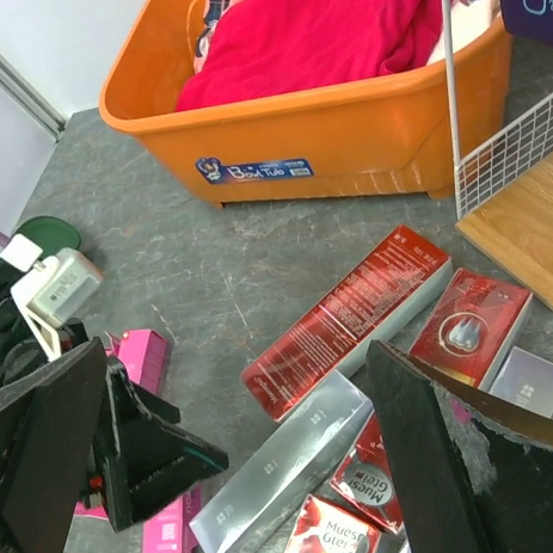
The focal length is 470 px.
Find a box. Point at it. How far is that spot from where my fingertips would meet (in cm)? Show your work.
Where the fingertips would meet: pixel (235, 352), depth ≈ 14.9 cm
Box: pixel (404, 274), depth ≈ 38.1 cm
Ahead = object depth - fingertip depth = 38.1 - 14.9 = 23.2 cm
Right of the fingertips ≈ 13.6 cm
Down from the fingertips ≈ -3.2 cm
Straight-line distance = √(ahead² + right² + down²) = √(23.2² + 13.6² + (-3.2)²) = 27.1 cm
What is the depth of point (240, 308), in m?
0.49
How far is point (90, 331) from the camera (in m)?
0.57
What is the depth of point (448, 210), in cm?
43.4
